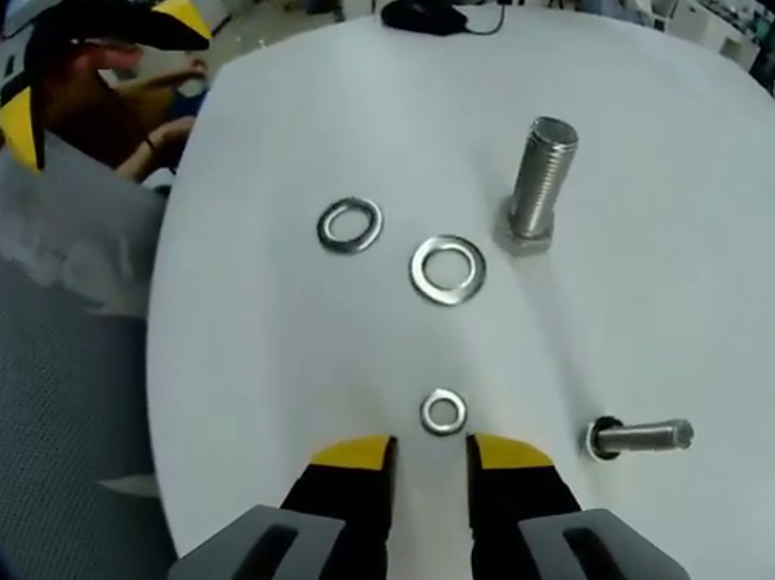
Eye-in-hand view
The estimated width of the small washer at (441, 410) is 1.9 cm.
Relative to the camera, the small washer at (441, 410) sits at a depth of 12.9 cm.
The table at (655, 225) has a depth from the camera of 16.0 cm.
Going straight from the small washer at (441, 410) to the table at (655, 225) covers 16.6 cm.
